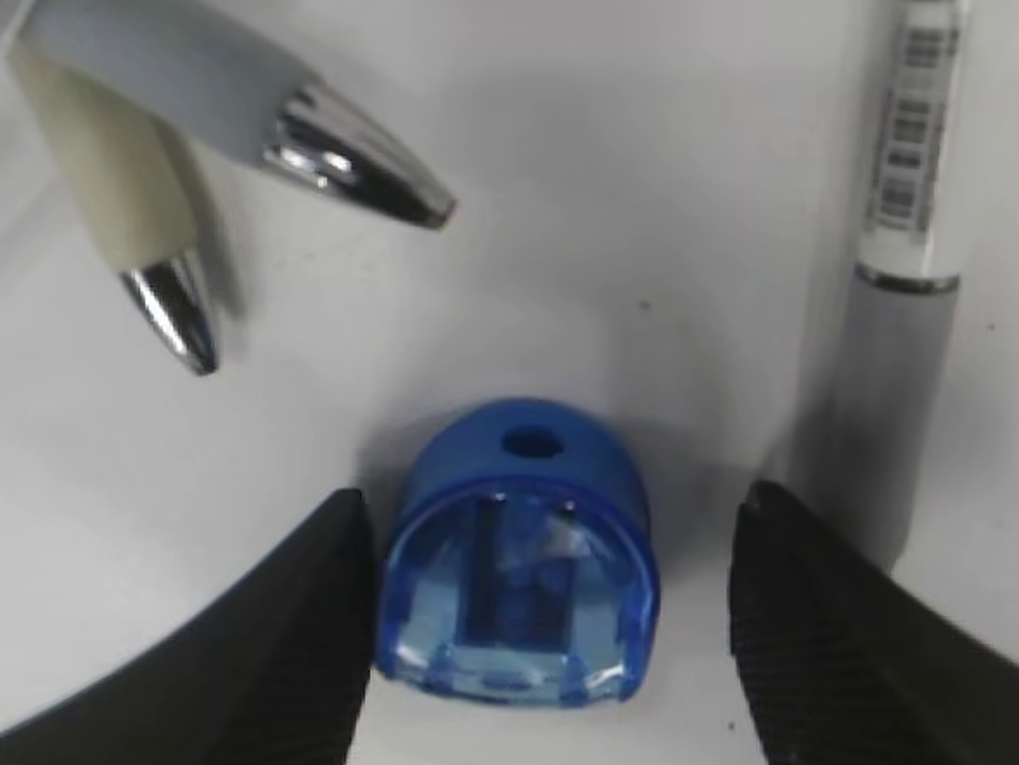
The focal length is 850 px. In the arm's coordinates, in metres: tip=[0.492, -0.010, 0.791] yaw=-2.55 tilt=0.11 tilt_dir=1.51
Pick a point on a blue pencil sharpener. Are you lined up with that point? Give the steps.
Blue pencil sharpener: at (518, 554)
Going straight down, the gripper lands at: (548, 510)
Gap right in the image ≈ -0.003 m
Gap up in the image ≈ 0.006 m (measured in the arm's xy plane; from this camera angle, the point appears below the landing spot)
Image right, in the arm's axes = (cos(yaw), sin(yaw)) = (cos(-2.55), sin(-2.55)) = (-0.830, -0.558)
Image up, in the arm's axes = (-sin(yaw), cos(yaw)) = (0.558, -0.830)
Move = gap right × image right + gap up × image up = -0.003 × (-0.830, -0.558) + 0.006 × (0.558, -0.830) = (0.006, -0.003) m
New position = tip + move = (0.492, -0.010) + (0.006, -0.003) = (0.498, -0.013) m
Length of the move = √(0.006² + (-0.003)²) = 0.007 m
Lined up (within 0.02 m)? 0.007 < 0.02, so yes
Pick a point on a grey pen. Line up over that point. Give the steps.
Grey pen: at (902, 296)
Going straight down, the gripper lands at: (548, 510)
Gap right in the image ≈ 0.041 m
Gap up in the image ≈ 0.038 m
Image right, in the arm's axes = (cos(yaw), sin(yaw)) = (cos(-2.55), sin(-2.55)) = (-0.830, -0.558)
Image up, in the arm's axes = (-sin(yaw), cos(yaw)) = (0.558, -0.830)
Move = gap right × image right + gap up × image up = 0.041 × (-0.830, -0.558) + 0.038 × (0.558, -0.830) = (-0.013, -0.054) m
New position = tip + move = (0.492, -0.010) + (-0.013, -0.054) = (0.479, -0.064) m
Length of the move = √((-0.013)² + (-0.054)²) = 0.056 m
Already lined up (within 0.02 m)? 0.056 ≥ 0.02, so no
